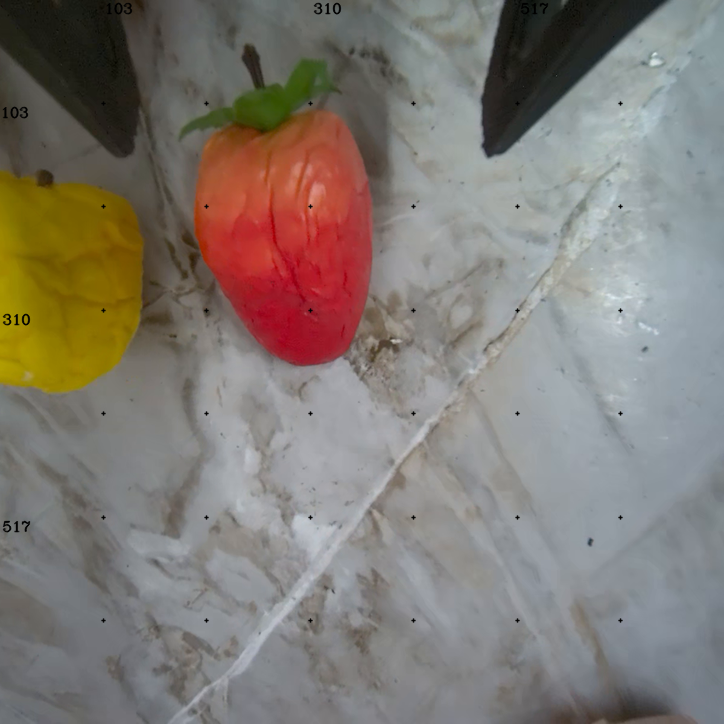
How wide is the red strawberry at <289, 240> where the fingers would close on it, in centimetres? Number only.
5.0

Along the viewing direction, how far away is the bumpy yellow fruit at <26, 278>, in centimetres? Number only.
11.1

